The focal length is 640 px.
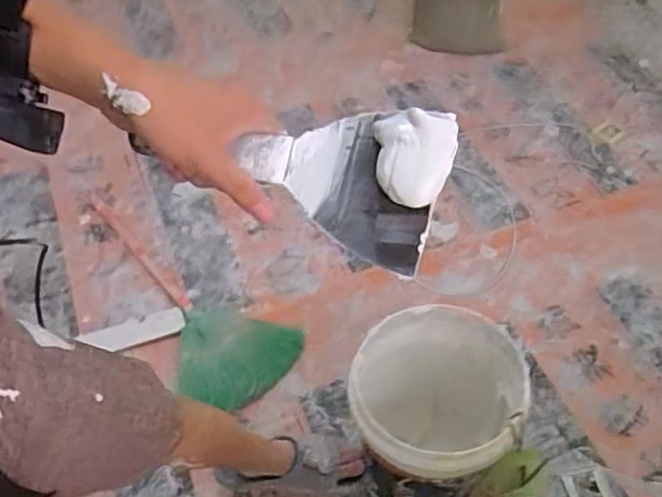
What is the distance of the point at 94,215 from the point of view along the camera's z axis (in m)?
1.853

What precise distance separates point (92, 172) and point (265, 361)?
91.9 cm

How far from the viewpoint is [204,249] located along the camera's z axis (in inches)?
70.18

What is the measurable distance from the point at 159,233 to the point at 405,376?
2.766 ft

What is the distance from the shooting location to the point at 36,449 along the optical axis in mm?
656

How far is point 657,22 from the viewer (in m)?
2.449

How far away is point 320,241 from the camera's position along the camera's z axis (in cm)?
181.5

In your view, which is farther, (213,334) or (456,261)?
(456,261)

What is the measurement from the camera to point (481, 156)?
1.954 metres

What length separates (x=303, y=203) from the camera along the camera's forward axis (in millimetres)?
460

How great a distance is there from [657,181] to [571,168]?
0.256 meters

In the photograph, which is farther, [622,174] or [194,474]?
[622,174]

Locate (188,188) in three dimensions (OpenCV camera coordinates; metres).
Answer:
(-0.386, -0.161, 1.856)

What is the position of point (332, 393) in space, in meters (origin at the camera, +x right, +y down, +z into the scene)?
(0.005, 0.326, 1.419)

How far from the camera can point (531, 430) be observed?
1.352 m

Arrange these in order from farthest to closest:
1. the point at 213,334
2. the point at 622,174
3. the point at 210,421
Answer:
the point at 622,174, the point at 213,334, the point at 210,421

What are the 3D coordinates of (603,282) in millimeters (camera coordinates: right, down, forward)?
(712, 89, 1607)

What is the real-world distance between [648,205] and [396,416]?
100.4 cm

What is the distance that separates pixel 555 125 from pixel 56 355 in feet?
5.810

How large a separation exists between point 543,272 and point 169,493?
104.9cm

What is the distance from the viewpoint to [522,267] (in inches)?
65.45

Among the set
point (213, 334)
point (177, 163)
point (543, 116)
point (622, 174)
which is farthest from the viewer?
point (543, 116)
